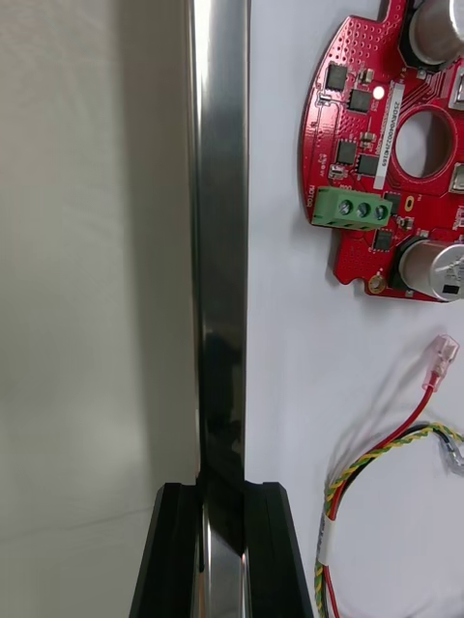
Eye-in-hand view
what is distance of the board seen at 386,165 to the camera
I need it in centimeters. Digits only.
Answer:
12.8
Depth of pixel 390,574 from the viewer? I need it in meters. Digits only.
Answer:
0.201
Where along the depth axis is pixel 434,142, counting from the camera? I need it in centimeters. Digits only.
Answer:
13.7
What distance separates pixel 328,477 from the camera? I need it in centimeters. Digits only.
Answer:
16.7
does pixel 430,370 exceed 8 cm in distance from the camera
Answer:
yes
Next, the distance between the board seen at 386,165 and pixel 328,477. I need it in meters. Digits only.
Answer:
0.129
